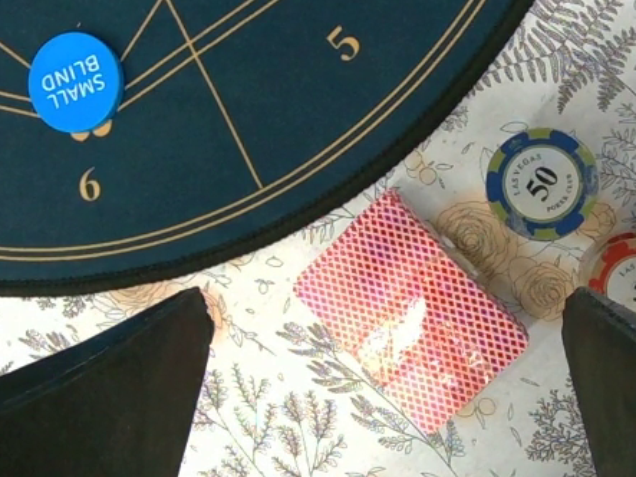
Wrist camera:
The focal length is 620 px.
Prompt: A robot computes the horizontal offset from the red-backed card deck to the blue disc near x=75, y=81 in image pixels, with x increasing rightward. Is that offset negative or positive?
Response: Negative

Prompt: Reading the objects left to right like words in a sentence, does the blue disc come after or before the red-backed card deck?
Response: Before

